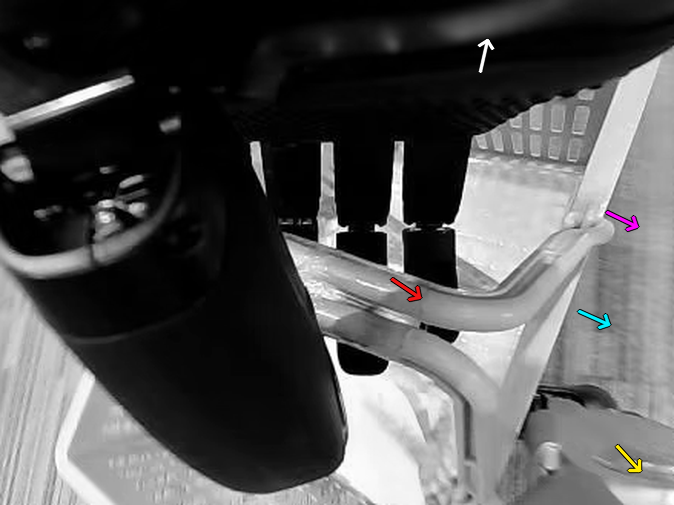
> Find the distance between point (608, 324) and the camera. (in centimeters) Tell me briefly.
56.1 centimetres or so.
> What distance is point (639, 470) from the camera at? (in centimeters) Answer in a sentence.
The depth is 18.1 centimetres.
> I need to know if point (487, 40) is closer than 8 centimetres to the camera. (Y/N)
Y
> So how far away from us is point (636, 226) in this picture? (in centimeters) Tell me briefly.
Maybe 57.8 centimetres.
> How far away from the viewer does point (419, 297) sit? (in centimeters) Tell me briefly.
Close to 11.1 centimetres.
